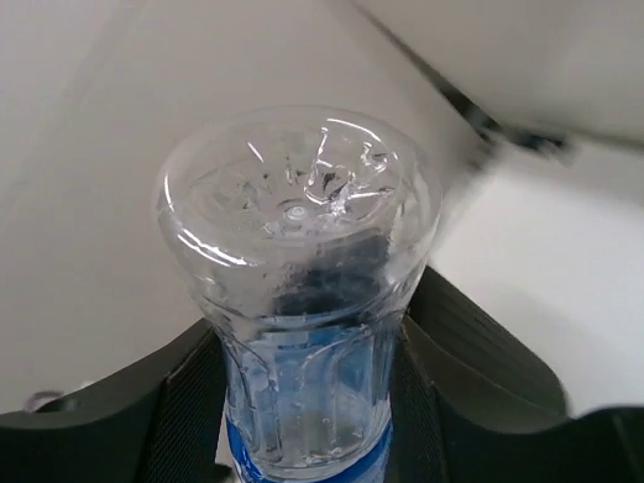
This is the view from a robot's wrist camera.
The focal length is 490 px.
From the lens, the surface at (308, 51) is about 27 inches away.
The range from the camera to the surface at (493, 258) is 27 inches.
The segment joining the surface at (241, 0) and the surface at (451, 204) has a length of 18 inches.
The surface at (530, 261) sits 25 inches from the camera.
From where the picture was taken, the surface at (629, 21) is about 15 inches away.
